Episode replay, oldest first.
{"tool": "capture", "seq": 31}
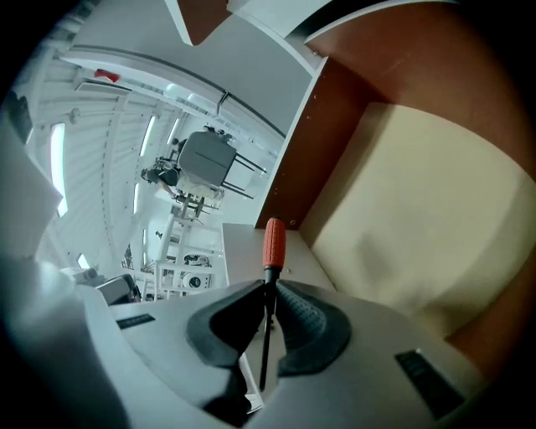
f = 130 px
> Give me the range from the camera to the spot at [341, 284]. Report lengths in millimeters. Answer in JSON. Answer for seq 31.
{"result_mm": 157}
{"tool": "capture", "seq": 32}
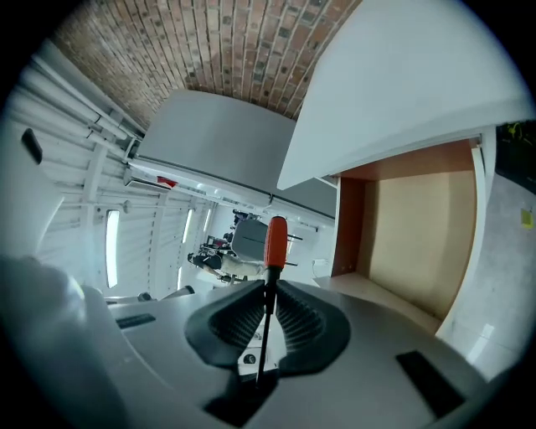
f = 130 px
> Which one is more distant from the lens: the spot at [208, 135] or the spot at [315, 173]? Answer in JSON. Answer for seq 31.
{"result": "spot at [208, 135]"}
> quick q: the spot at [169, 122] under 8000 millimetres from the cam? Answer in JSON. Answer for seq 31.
{"result": true}
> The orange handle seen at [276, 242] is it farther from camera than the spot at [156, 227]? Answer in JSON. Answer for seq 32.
{"result": false}
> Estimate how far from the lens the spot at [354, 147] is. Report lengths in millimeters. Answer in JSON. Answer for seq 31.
{"result_mm": 165}
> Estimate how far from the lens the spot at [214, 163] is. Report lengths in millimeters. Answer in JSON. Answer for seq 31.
{"result_mm": 1045}
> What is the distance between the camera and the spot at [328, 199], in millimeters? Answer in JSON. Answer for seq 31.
{"result_mm": 202}
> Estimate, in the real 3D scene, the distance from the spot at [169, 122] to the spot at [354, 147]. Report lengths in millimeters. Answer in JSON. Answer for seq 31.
{"result_mm": 6369}
